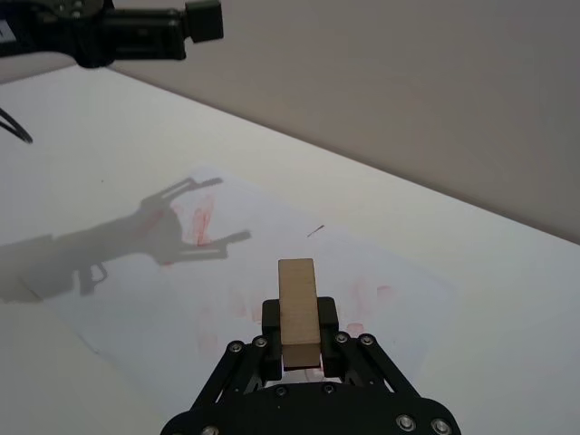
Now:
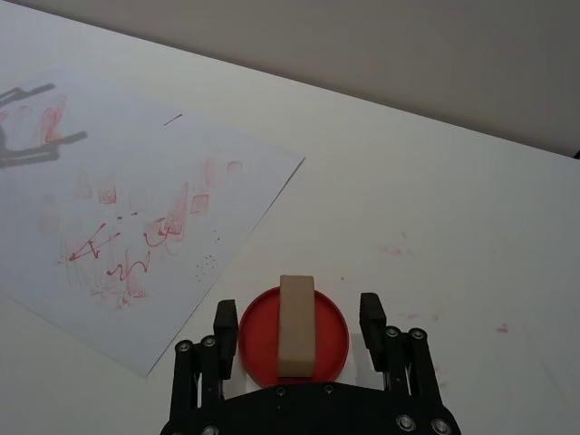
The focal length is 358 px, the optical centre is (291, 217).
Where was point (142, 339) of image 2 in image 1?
out of view
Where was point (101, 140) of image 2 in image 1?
[248, 248]
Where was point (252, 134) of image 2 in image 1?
[400, 256]
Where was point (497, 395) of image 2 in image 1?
out of view
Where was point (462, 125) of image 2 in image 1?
out of view
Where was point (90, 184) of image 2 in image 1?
[239, 296]
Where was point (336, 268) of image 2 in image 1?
out of view
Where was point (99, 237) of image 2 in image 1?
hidden
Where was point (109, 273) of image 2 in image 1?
hidden
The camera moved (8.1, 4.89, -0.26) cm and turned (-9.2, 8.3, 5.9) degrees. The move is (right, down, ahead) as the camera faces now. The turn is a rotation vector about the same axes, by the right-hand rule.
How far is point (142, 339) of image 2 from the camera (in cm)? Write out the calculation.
Same point in image 1: out of view, so can't triangulate
Depth by eye ≈ 22.2 cm
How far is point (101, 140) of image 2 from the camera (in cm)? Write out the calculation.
Same point in image 1: (248, 248)
Lens distortion: small
With the camera's turn undone = (248, 248) rotated by (9.2, -8.3, -5.9) degrees = (195, 198)
Parallax in x = 195 - 101 = 94 px
Pixels from centre = 195 - 291 = -96 px
Depth = (focal length · move right - pixels from centre · move ahead) / parallax = (358 · 8.1 - (-96) · (-0.26)) / 94 = (2899.8 - 24.96) / 94 = 2874.84 / 94 = 30.6 cm
